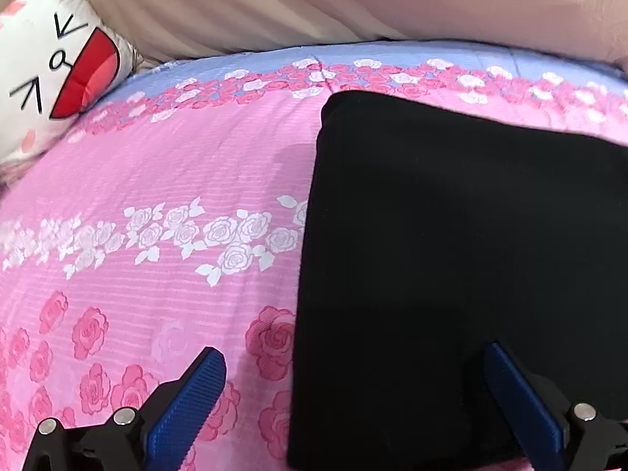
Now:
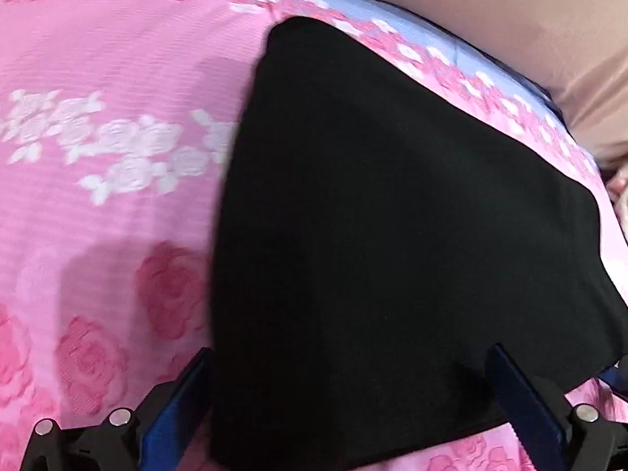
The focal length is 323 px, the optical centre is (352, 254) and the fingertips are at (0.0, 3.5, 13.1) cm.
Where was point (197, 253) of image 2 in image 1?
[294, 311]
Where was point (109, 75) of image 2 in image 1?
[203, 183]
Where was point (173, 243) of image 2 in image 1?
[274, 306]
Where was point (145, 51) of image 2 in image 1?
[228, 156]
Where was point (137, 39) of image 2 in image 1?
[219, 148]
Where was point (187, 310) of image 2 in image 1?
[288, 357]
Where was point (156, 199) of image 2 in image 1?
[258, 274]
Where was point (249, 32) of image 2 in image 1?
[315, 114]
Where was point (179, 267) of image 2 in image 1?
[281, 324]
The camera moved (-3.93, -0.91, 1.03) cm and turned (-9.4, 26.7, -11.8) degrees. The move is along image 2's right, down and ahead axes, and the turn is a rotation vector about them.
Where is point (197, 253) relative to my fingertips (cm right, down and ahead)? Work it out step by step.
In image 1: (294, 311)
Lens distortion: too large to triangulate
Depth ≈ 12.8 cm
Right of the camera ≈ -6.7 cm
Down from the camera ≈ -0.1 cm
From the fingertips = (right, down, depth) − fingertips = (-6.7, -0.1, 12.8) − (0.0, 3.5, 13.1) = (-6.7, -3.6, -0.3) cm
If I closed now, would that point be between the fingertips? no
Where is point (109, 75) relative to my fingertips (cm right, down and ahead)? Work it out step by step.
In image 1: (203, 183)
Lens distortion: too large to triangulate
Depth ≈ 14.0 cm
Right of the camera ≈ -15.8 cm
Down from the camera ≈ -11.7 cm
From the fingertips = (right, down, depth) − fingertips = (-15.8, -11.7, 14.0) − (0.0, 3.5, 13.1) = (-15.8, -15.2, 0.9) cm
If I closed now, would that point be between the fingertips? no
